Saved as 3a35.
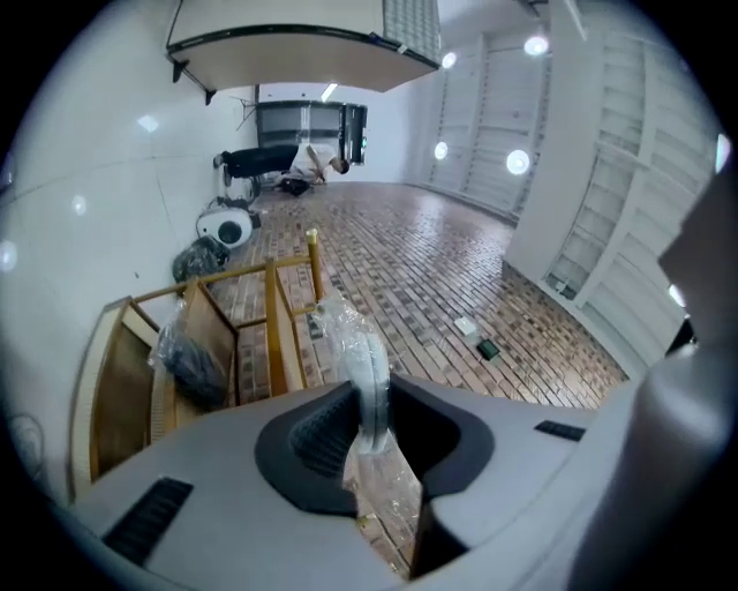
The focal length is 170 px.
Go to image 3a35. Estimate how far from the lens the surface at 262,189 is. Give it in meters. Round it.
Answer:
2.8 meters
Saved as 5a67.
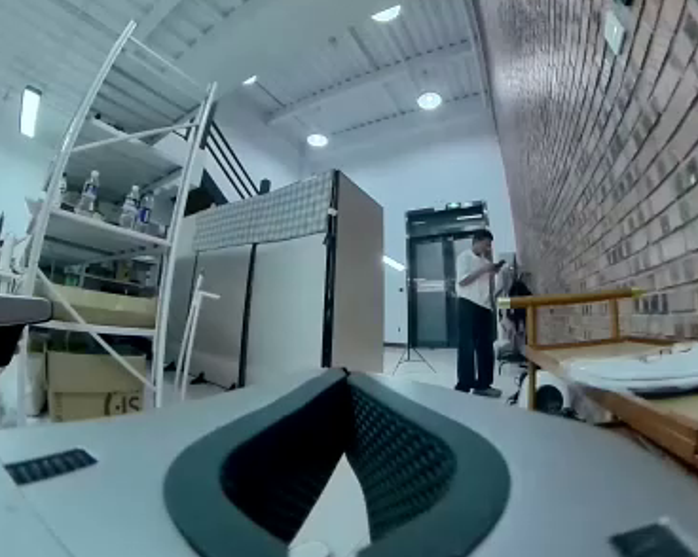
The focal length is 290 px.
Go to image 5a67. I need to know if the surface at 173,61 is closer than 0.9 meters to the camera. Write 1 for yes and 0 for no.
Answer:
0
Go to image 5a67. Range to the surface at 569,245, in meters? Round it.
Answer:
1.4 meters
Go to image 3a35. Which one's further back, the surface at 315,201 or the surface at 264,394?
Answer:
The surface at 315,201
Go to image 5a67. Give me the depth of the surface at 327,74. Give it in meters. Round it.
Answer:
5.2 meters
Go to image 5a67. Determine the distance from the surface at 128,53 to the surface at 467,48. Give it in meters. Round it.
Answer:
5.8 meters
